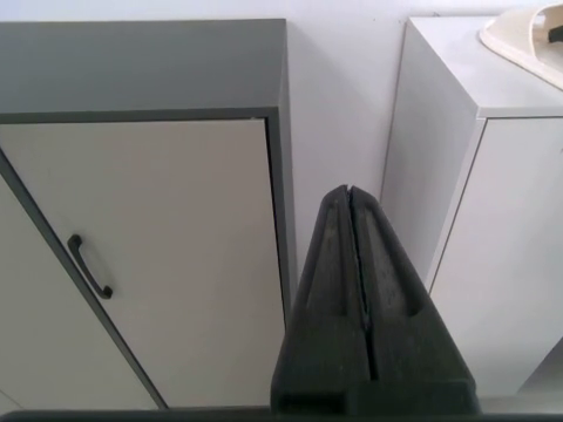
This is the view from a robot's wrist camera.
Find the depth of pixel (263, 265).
333 millimetres
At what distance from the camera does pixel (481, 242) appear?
314 millimetres
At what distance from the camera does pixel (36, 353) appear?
450 millimetres
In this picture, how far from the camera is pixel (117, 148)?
263 millimetres
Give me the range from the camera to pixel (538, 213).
292 millimetres
